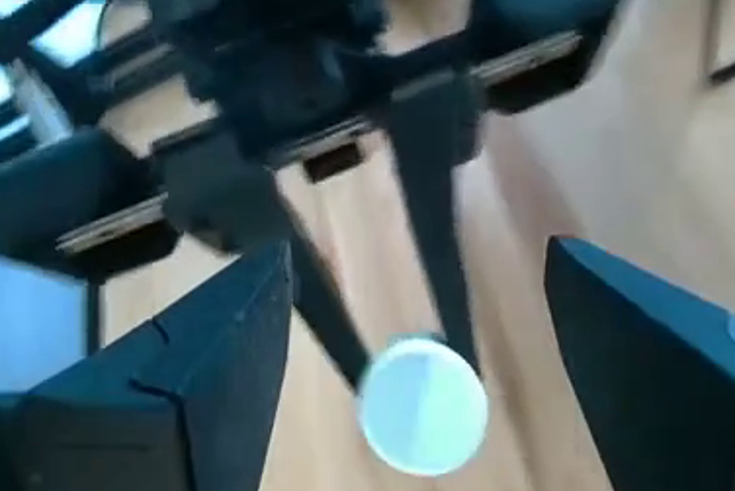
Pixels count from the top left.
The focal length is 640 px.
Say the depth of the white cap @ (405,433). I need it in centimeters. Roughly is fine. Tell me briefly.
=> Looks like 13 cm.
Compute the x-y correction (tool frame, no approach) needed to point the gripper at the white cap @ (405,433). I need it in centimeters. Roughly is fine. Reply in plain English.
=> 0 cm to the left and 4 cm down in the tool frame.
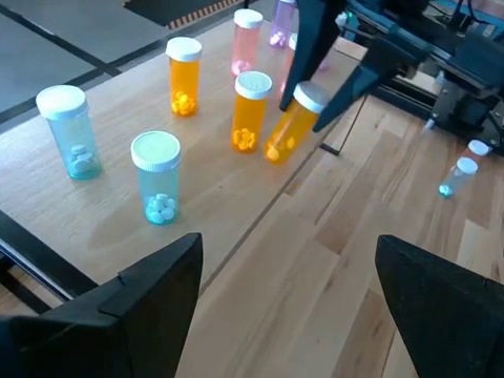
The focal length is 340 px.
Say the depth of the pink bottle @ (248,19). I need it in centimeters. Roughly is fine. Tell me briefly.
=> Looks like 32 cm.
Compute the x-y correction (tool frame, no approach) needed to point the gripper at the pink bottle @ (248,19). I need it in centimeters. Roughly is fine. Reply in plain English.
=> 3 cm to the left and 10 cm up in the tool frame.
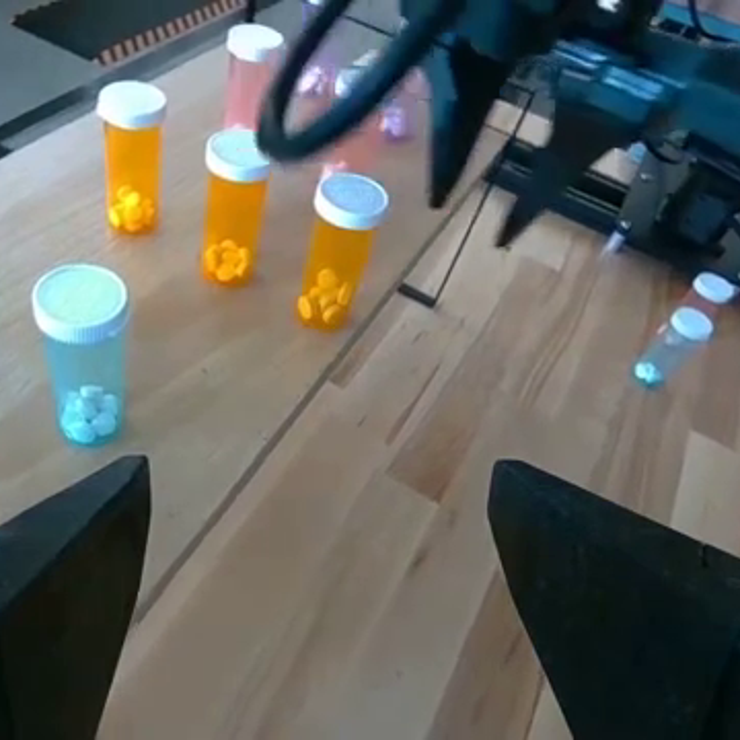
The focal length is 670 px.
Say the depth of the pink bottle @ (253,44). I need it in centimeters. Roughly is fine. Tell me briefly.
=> Looks like 32 cm.
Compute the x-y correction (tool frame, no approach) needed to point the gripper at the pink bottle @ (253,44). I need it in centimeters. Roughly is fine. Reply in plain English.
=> 2 cm to the left and 10 cm up in the tool frame.
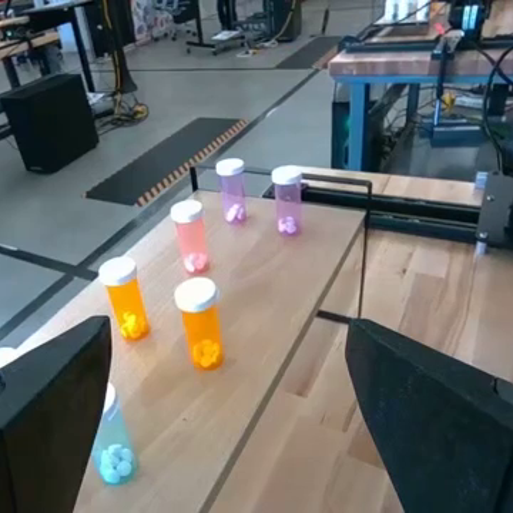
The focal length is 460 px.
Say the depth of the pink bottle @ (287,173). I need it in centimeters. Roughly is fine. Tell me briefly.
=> Looks like 41 cm.
